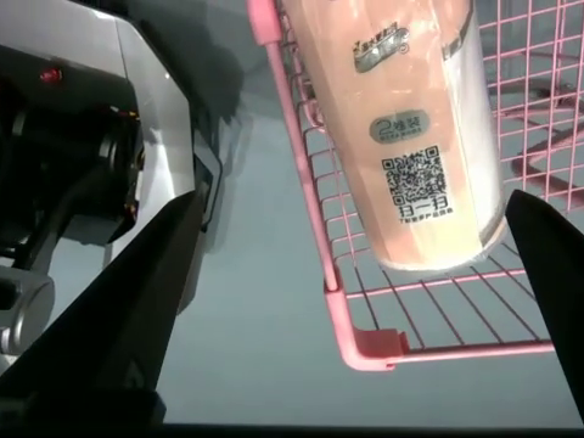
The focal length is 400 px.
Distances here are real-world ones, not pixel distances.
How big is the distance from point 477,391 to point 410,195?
1429 mm

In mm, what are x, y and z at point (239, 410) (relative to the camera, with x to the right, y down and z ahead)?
(-192, 702, 1467)

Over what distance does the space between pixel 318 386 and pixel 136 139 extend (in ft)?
3.32

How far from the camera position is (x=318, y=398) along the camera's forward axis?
55.18 inches

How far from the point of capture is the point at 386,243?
0.22 m

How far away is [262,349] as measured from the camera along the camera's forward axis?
1.27m

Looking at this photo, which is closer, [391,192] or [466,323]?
[391,192]

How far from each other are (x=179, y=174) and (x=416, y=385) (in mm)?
1093

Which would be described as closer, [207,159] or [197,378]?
[207,159]

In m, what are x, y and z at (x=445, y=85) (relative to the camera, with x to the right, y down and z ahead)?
(0.068, -0.059, 0.170)

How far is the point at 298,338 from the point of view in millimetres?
1233

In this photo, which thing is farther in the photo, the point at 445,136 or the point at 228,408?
the point at 228,408

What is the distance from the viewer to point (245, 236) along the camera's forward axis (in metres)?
1.03

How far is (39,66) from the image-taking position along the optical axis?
2.183ft

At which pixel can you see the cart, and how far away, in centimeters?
(467, 352), 28.8 centimeters

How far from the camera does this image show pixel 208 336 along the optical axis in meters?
1.25

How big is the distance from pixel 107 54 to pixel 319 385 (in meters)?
1.16

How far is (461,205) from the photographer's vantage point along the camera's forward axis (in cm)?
19.3
